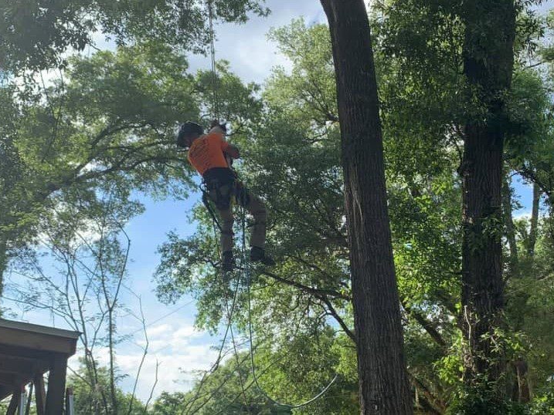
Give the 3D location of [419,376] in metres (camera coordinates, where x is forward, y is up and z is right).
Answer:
(12.51, -3.92, 3.32)

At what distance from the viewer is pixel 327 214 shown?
1110 centimetres

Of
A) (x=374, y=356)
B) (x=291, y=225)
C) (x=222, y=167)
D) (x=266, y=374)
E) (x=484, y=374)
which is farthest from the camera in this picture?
(x=266, y=374)

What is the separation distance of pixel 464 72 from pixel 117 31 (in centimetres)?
514

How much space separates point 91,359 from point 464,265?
361 centimetres

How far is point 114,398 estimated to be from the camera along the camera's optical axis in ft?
14.7

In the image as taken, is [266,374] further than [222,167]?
Yes

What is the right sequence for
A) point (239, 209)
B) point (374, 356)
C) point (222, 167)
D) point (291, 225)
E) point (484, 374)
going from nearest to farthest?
1. point (374, 356)
2. point (484, 374)
3. point (222, 167)
4. point (239, 209)
5. point (291, 225)

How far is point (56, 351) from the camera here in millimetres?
4784

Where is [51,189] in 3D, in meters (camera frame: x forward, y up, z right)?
(12.33, 0.40, -5.00)

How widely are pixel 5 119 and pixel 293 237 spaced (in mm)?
5386

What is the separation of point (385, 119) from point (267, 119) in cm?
662

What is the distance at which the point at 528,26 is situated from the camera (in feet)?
19.6

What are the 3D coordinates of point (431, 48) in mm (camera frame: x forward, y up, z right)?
(6004, 1770, 1723)

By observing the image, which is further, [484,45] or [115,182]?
[115,182]

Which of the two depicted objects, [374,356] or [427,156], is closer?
[374,356]

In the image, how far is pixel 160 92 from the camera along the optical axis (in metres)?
13.9

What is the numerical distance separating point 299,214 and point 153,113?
197 inches

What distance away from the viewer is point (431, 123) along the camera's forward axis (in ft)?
20.9

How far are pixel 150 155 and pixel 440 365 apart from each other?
9.98 m

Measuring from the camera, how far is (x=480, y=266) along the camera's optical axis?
17.0 feet

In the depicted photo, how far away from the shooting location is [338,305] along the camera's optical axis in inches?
498

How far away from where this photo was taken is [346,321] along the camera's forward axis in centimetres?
1390
